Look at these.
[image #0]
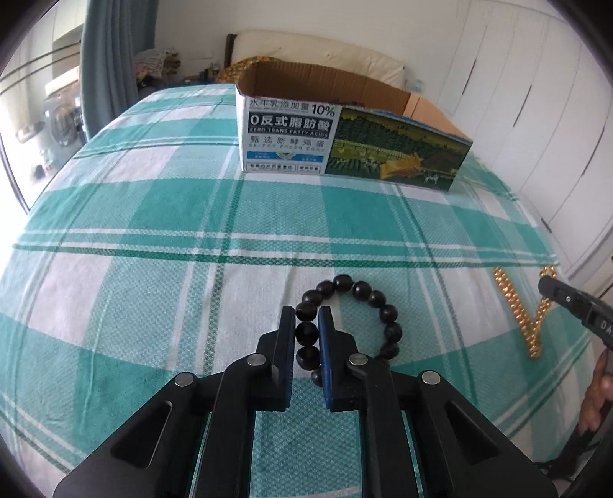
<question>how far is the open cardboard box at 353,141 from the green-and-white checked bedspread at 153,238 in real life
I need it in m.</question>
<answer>About 0.200 m, straight-line.</answer>
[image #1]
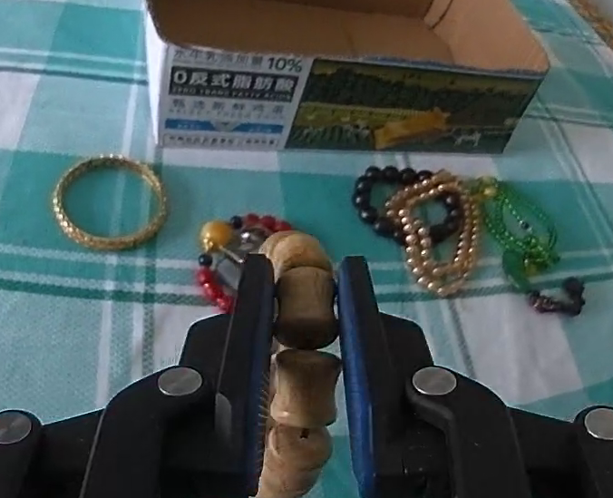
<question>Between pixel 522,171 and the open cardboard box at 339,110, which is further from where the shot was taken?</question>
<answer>Pixel 522,171 is further.</answer>
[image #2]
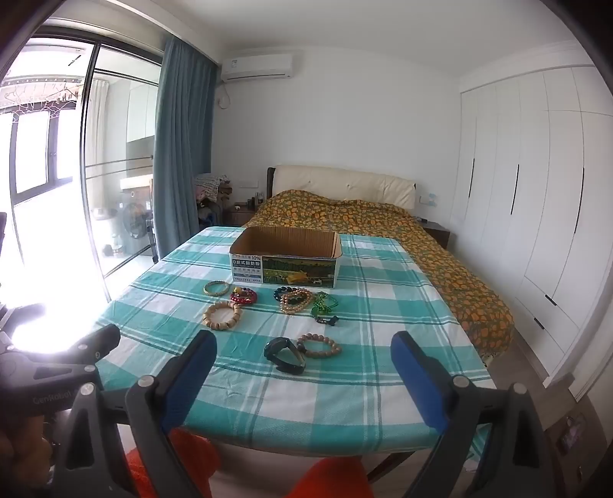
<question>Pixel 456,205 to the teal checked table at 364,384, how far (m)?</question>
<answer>approx 3.038 m</answer>
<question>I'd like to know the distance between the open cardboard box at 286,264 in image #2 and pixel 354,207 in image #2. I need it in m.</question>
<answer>Approximately 2.005 m.</answer>
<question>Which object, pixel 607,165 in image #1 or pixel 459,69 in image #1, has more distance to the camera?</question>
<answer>It's pixel 607,165 in image #1.</answer>
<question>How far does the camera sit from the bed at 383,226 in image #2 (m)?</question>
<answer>The bed at 383,226 in image #2 sits about 2.234 m away.</answer>
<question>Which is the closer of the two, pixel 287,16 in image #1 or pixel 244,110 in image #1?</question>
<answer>Pixel 244,110 in image #1 is closer.</answer>
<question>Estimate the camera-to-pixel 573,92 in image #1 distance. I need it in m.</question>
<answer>The camera is 0.534 m from pixel 573,92 in image #1.</answer>
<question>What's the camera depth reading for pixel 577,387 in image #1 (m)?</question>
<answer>0.319 m from the camera.</answer>
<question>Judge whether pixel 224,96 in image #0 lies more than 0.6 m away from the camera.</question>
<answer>no</answer>
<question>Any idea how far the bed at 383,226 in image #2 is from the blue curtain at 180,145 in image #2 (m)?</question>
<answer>roughly 2.097 m</answer>
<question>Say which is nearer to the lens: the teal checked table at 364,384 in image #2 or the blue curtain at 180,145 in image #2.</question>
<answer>The teal checked table is closest.</answer>
